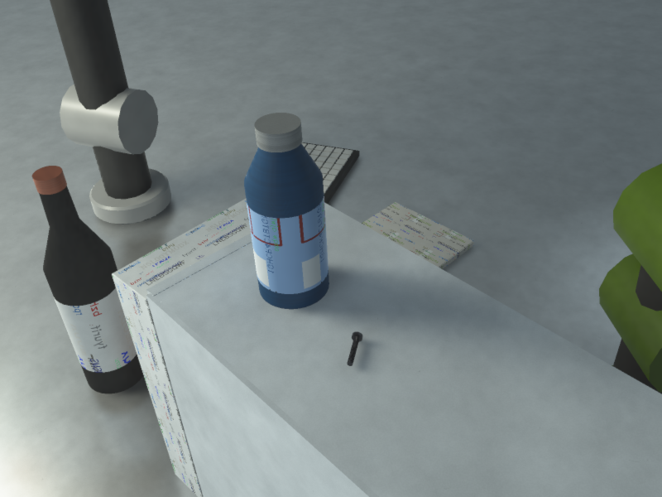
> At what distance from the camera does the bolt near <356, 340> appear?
457 millimetres
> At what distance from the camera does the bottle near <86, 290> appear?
743 millimetres
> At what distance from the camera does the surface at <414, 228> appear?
1079 millimetres
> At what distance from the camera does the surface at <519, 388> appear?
425 millimetres
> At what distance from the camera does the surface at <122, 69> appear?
1036 millimetres
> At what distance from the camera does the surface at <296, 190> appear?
435 millimetres
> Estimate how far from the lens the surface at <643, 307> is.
641 millimetres
